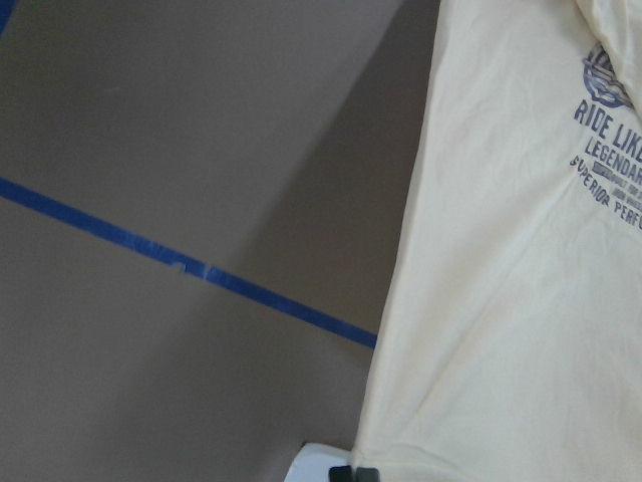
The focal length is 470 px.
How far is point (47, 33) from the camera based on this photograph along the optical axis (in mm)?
255

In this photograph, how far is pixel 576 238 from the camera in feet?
1.103

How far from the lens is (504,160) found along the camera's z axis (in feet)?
1.019

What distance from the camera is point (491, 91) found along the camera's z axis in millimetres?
306

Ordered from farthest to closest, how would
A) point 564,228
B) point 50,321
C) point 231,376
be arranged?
point 564,228 > point 231,376 > point 50,321

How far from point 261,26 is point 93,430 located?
0.264 meters

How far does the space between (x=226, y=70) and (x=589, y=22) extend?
0.808 ft

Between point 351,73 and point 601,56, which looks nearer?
point 351,73

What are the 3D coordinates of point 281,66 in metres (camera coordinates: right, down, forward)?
(-0.025, -0.109, 0.287)

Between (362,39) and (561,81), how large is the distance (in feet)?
0.474

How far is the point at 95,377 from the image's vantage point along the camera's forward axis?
0.281m

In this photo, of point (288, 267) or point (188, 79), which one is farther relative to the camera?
point (288, 267)

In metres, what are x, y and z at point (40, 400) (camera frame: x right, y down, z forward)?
(-0.164, 0.091, 0.271)

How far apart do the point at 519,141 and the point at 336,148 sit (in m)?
0.125

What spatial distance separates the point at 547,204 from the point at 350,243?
0.458 ft

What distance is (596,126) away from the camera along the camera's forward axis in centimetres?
33.2

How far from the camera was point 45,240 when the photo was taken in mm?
266

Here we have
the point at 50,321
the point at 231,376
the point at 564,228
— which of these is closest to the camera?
the point at 50,321

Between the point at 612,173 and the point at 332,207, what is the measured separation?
0.208 m

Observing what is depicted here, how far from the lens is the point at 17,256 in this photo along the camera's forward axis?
263 millimetres

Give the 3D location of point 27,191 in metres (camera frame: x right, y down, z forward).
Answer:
(-0.161, -0.029, 0.255)

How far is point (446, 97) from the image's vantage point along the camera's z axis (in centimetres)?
29.4
